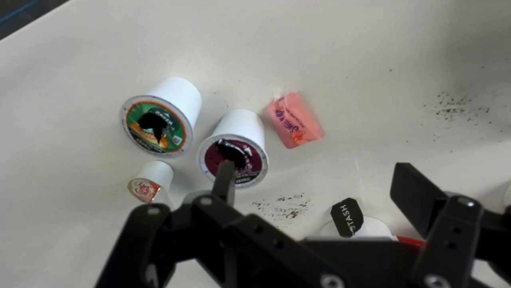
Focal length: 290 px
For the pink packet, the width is 1.3 inches.
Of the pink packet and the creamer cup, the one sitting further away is the creamer cup.
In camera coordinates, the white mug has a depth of 10.9 inches.
